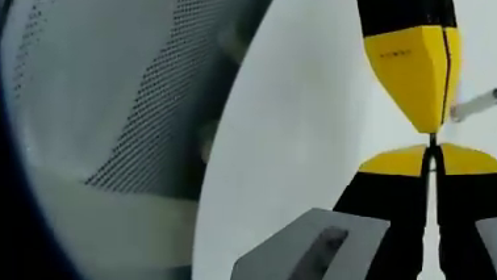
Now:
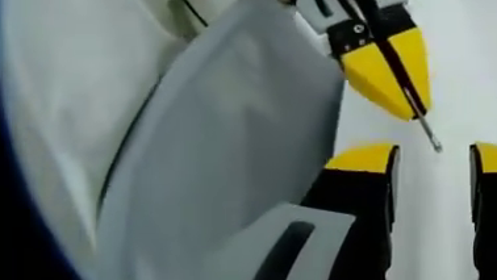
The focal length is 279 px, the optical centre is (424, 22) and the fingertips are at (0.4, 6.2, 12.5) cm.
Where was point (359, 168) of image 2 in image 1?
[393, 171]
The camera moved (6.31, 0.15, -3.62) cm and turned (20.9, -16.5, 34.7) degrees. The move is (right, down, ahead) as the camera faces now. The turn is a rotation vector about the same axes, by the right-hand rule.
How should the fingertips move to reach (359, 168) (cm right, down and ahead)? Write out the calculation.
In image 1: (393, 171)
Lens distortion: large, but it mostly cancels out here
Without the rotation = (393, 171) rotated by (-20.9, 16.5, -34.7) degrees = (643, 312)
Disparity in x = 643 - 359 = 284 px
Pixels from centre = 643 - 424 = 219 px
Depth = (focal length * move right - pixels from centre * move ahead) / disparity = (279 * 6.31 - 219 * (-3.62)) / 284 = (1760.49 - (-792.78)) / 284 = 2553.27 / 284 = 9.0 cm
Right of the camera: about -2.4 cm
Down from the camera: about 5.3 cm
From the fingertips = (right, down, depth) - fingertips = (-2.4, 5.3, 9.0) - (0.4, 6.2, 12.5) = (-2.8, -0.9, -3.5) cm
If I closed now, would that point be between the fingertips? maybe
